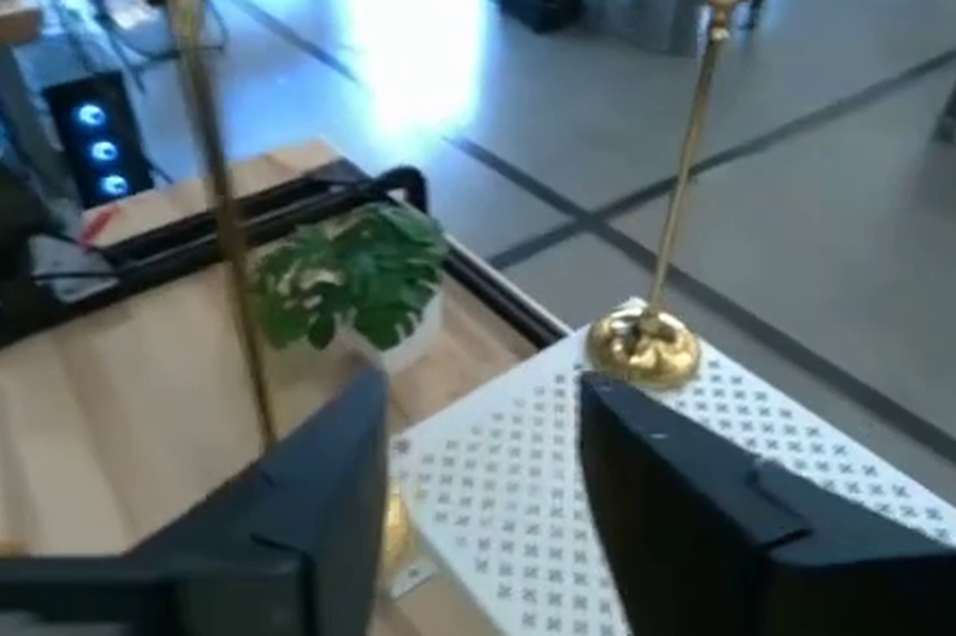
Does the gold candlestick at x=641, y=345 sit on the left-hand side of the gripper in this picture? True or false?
False
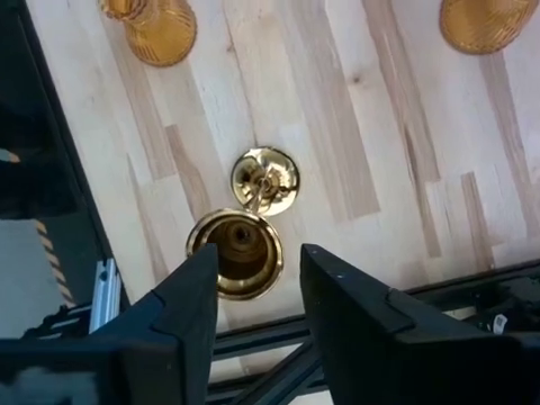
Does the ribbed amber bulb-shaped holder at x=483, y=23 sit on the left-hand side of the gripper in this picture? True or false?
False
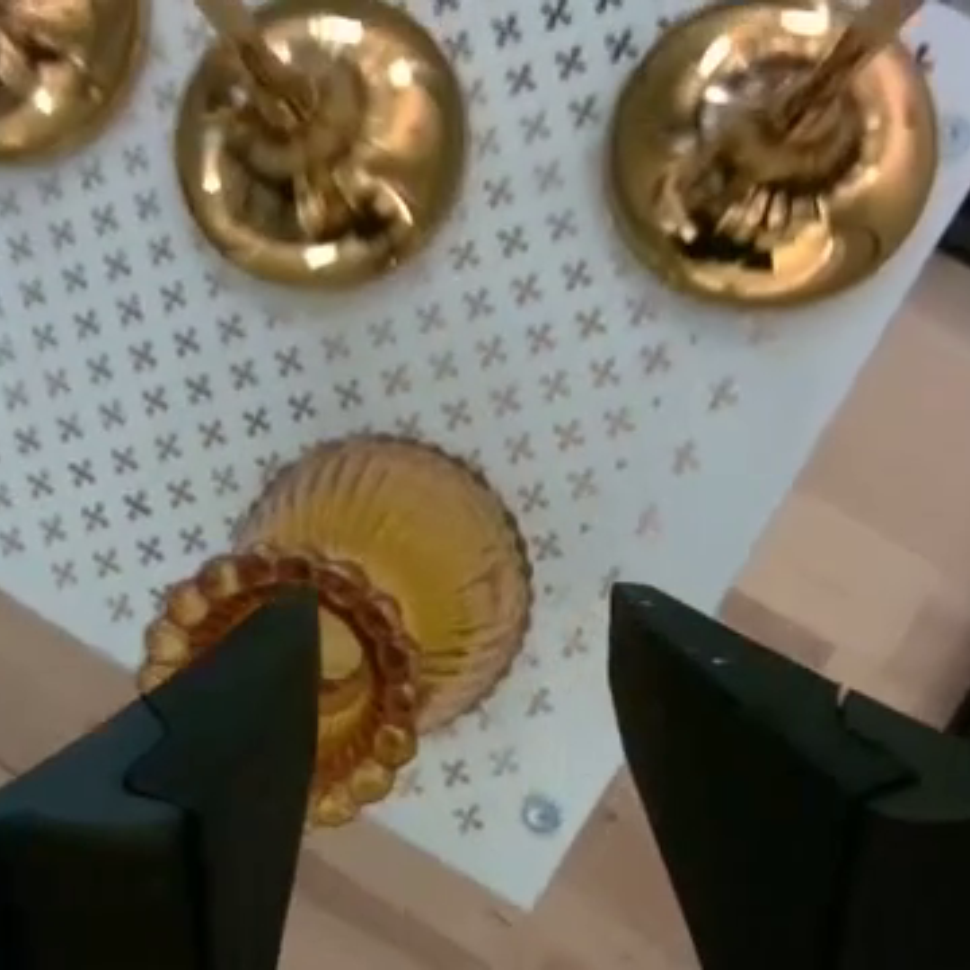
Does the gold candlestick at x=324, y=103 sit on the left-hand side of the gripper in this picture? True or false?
True
